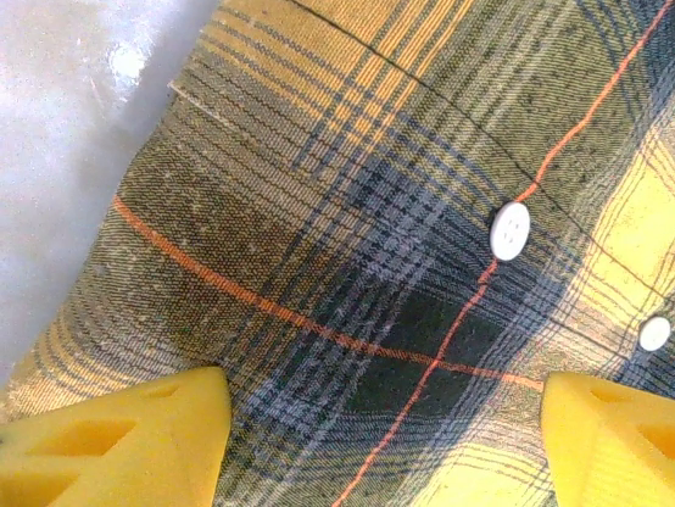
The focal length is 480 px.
1. Relative to the claw's center line in the wrist camera, how far up or down is the white button at [509, 215]? [centimetres] Positive means up.
2.3
2. Report the horizontal and vertical correction that brings the gripper in line with the plaid shirt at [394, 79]. [centimetres] Positive means right and up.
0.1, 5.6
3. What's the approach-axis offset to the white button at [509, 215] from the fingertips? [centimetres]
3.3
4. Project the fingertip-to-plaid shirt vector onto the approach axis: how long is it? [centimetres]
2.3
5. lateral offset of the white button at [509, 215] from the gripper fingers? [centimetres] Positive means right.
2.9
